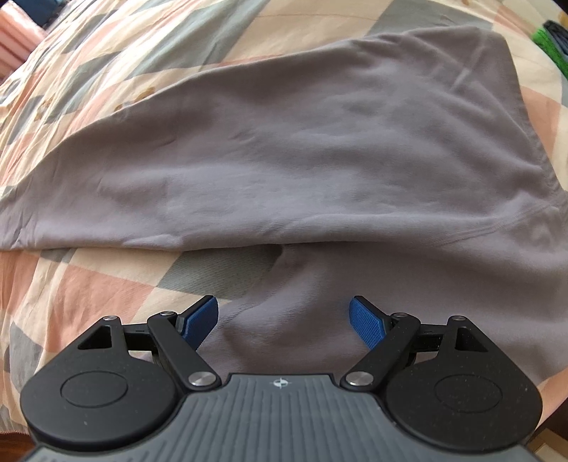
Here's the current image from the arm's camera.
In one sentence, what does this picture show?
A two-fingered gripper with blue tips is held over a grey-mauve garment spread on a patchwork-patterned cover.
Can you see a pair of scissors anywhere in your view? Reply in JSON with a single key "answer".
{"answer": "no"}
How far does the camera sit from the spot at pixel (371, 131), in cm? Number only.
17.6
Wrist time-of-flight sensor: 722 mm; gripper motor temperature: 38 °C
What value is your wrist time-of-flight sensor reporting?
722 mm
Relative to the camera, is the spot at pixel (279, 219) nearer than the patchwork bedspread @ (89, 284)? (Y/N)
Y.
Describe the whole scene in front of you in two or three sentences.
A grey-mauve piece of clothing lies partly folded over a patterned cover with patches of peach, grey and cream. My black gripper with two blue-tipped fingers reaches in from the bottom of the view. A bit of something green shows in the top right corner.
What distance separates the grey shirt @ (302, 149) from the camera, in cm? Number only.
18.5
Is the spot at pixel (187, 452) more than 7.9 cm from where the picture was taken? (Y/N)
N.
